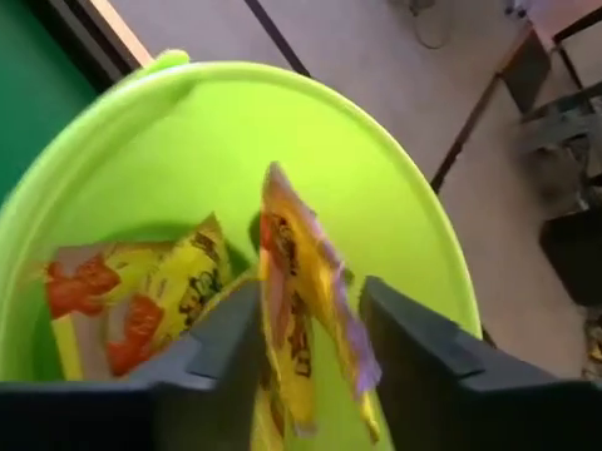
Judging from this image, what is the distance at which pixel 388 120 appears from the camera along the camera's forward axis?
202.7 centimetres

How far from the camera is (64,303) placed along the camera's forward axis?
4.96 inches

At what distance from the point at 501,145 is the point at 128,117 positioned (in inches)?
125.60

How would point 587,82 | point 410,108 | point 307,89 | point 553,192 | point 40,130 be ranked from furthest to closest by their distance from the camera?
1. point 587,82
2. point 553,192
3. point 410,108
4. point 40,130
5. point 307,89

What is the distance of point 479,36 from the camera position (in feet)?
10.398

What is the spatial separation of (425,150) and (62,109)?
2.174m

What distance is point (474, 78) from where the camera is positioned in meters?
2.907

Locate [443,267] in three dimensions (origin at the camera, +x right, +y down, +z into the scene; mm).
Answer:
(52, 16, 153)

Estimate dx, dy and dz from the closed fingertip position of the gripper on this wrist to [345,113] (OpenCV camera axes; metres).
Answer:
(0.011, -0.056, 0.026)

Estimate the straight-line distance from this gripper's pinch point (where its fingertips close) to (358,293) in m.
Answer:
0.068

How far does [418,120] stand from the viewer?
2.224m

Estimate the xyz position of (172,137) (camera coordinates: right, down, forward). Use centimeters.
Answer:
(-4.1, -2.8, 12.6)

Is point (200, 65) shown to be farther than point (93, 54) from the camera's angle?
No

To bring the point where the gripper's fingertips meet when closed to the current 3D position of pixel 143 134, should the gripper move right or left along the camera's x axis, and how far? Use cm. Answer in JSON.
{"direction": "left", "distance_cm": 4.8}

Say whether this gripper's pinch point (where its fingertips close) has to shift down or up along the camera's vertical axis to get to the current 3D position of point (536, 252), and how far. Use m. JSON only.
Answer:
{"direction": "down", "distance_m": 0.163}

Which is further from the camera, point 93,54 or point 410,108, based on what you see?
point 410,108

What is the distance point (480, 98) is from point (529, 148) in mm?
582

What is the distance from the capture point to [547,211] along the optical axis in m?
3.138

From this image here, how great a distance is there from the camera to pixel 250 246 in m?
0.197

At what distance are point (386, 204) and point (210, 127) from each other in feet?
0.236

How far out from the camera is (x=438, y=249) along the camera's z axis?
0.153 meters

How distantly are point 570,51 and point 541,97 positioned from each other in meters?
0.893

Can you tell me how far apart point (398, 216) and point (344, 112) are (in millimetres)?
46

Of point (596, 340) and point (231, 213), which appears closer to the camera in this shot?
point (231, 213)

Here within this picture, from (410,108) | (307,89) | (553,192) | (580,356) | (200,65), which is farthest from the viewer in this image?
(553,192)

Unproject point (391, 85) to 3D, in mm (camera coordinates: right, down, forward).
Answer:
(470, -728, 2144)

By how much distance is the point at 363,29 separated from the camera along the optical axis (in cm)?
210.3
